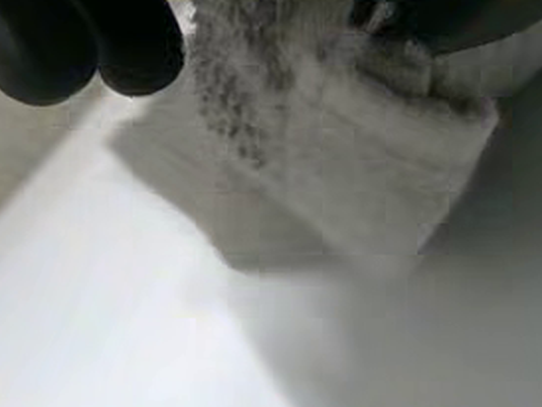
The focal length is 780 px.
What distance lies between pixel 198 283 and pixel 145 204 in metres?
0.110

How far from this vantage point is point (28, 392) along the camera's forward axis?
363mm

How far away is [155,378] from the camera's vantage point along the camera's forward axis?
0.285m

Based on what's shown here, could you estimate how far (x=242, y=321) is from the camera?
26.1 cm

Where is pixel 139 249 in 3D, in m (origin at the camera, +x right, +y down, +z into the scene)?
(-0.062, 0.021, 0.371)

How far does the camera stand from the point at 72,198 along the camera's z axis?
517 mm

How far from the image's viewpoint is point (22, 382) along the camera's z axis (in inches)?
14.81

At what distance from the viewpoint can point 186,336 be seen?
11.23 inches

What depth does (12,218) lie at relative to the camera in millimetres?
604

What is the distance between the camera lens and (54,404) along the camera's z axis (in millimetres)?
334

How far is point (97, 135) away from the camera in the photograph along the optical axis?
58.3 cm

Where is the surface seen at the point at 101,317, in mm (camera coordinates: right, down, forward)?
(-76, 50, 356)

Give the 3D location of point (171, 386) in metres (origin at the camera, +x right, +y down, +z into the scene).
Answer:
(-0.034, 0.061, 0.272)
